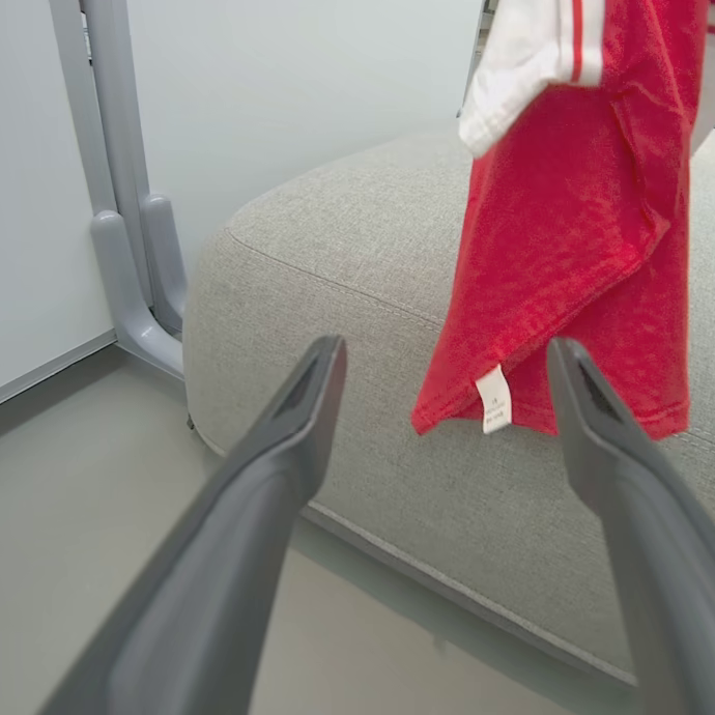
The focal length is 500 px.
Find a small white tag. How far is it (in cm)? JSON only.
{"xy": [494, 399], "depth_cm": 28.4}
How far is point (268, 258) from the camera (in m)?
0.408
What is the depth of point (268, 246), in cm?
41.3
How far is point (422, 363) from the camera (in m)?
0.364
